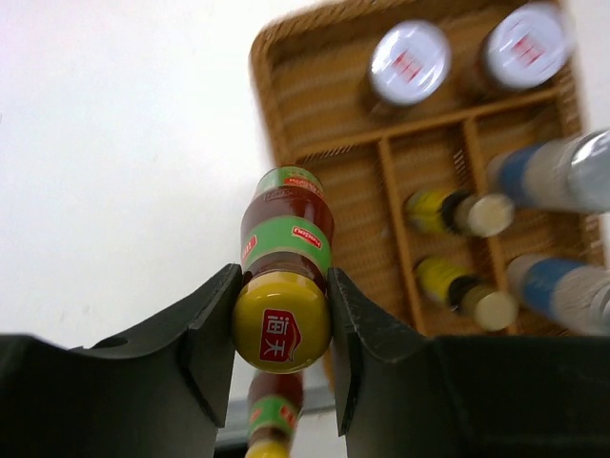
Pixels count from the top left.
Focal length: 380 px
[request] Out of pixel (492, 288) and pixel (145, 226), which is closer in? Return JSON.
[reply] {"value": "pixel (492, 288)"}
[request] Report the depth value at pixel (541, 200). I need it in cm. Return JSON.
[reply] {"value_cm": 31.0}
[request] If you measured straight from pixel (221, 142) to pixel (330, 115) with a ruler, what would you get, in cm? Return JSON.
[reply] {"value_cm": 12.3}
[request] I'd like to know how much farther pixel (330, 115) is than pixel (294, 180) from where the camera is. I need it in cm. Return JSON.
[reply] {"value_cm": 21.1}
[request] Find which of pixel (221, 142) and pixel (221, 350) lies farther from the camera. Return JSON.
[reply] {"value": "pixel (221, 142)"}
[request] Pixel (492, 288) to pixel (294, 180), how far, in cm? Return JSON.
[reply] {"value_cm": 18.5}
